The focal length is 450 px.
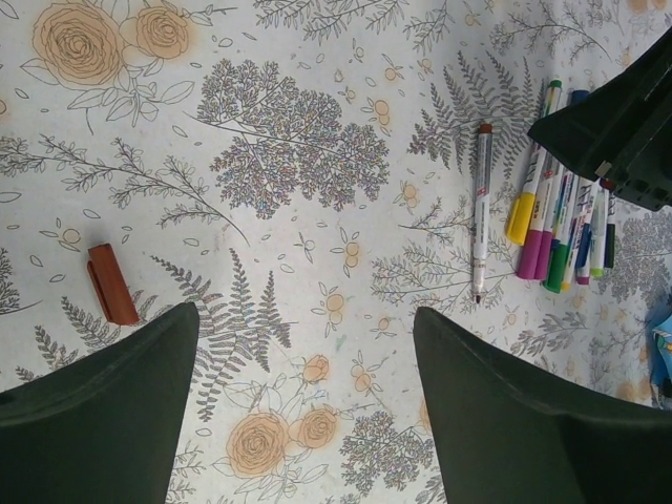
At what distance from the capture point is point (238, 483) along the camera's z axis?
0.265 metres

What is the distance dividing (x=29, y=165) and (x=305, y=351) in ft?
0.588

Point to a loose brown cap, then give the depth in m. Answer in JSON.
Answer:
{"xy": [111, 284], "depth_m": 0.216}

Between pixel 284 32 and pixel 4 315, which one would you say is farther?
pixel 284 32

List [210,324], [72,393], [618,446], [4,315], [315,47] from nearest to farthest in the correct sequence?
[618,446], [72,393], [4,315], [210,324], [315,47]

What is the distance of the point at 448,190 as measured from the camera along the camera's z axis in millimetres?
336

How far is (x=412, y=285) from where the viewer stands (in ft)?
1.061

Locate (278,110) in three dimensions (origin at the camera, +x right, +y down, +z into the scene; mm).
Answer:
(-34, -83, 265)

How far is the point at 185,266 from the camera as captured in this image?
0.242 m

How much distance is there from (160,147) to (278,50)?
0.299ft

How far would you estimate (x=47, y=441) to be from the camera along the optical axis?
62mm

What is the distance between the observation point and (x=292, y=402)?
280 mm

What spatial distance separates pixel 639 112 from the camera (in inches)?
10.64

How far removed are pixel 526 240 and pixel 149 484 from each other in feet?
1.138

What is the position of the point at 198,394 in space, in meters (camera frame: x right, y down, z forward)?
(-0.077, 0.080, 0.250)

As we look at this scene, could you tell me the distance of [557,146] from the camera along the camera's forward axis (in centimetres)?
33.1

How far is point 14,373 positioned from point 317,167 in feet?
0.636

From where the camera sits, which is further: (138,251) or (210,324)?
(210,324)
